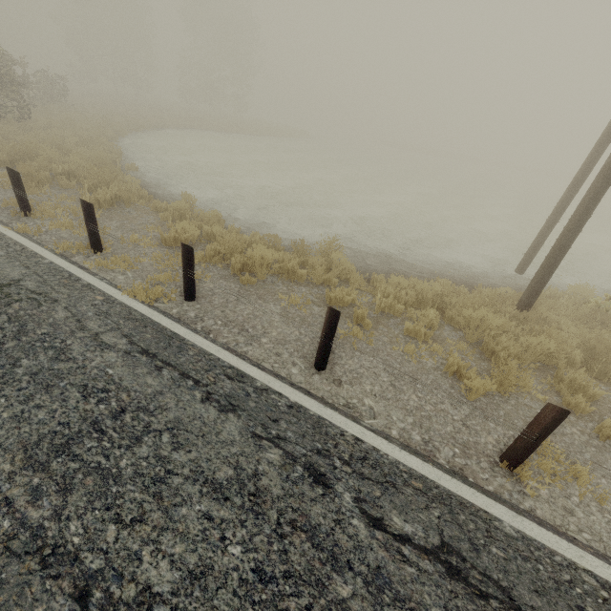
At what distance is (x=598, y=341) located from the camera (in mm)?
6152

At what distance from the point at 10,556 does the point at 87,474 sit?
0.59 meters

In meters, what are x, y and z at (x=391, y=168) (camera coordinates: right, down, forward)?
(8.65, -13.72, 30.59)

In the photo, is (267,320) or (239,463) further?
(267,320)

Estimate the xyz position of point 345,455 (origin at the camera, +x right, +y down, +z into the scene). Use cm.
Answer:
(41, 154, 313)

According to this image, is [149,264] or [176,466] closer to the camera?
[176,466]

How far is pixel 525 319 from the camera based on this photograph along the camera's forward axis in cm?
646

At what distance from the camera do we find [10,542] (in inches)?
82.5

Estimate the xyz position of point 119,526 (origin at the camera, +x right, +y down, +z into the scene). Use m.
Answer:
(-1.39, 1.65, 2.28)

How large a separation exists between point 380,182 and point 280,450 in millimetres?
22239

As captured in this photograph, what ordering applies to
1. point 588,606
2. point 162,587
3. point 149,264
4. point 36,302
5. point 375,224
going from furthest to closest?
1. point 375,224
2. point 149,264
3. point 36,302
4. point 588,606
5. point 162,587

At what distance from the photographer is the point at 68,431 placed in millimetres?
2812

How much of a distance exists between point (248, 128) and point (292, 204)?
25946 mm

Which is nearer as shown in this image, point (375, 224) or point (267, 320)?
point (267, 320)

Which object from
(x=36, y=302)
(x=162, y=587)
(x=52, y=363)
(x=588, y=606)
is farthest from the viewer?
(x=36, y=302)

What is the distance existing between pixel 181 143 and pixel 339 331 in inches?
881

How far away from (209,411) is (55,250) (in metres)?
5.08

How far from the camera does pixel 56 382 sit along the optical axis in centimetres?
324

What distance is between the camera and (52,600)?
191cm

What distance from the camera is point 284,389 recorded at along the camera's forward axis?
12.3 feet
